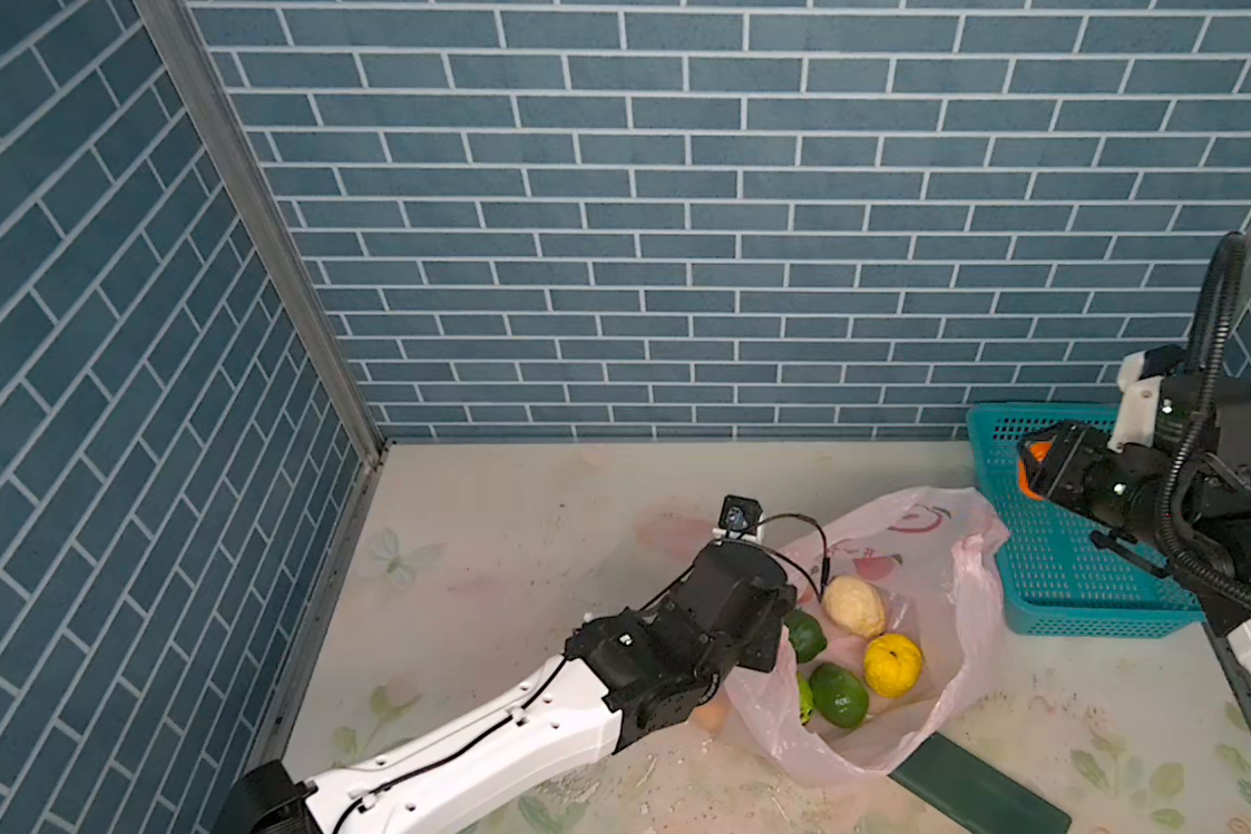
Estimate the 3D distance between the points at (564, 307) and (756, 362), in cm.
27.5
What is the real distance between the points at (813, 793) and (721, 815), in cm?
10.3
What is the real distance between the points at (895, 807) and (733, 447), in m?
0.600
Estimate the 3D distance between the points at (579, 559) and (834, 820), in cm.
47.3
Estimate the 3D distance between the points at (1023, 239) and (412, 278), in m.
0.776
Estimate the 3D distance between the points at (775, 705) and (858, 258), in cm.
59.0
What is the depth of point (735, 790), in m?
0.897
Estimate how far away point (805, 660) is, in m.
0.983
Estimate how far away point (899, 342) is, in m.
1.153
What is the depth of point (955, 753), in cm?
90.7
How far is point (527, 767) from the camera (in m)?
0.500
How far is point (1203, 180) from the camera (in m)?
0.957
